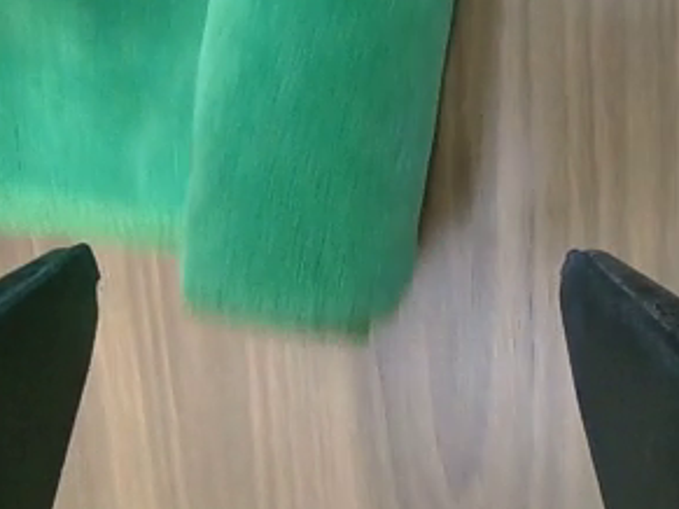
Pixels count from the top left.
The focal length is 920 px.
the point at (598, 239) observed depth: 8.1 inches
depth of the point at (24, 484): 4.9 inches
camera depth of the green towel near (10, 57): 9.7 inches
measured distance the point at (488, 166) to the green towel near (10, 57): 5.3 inches
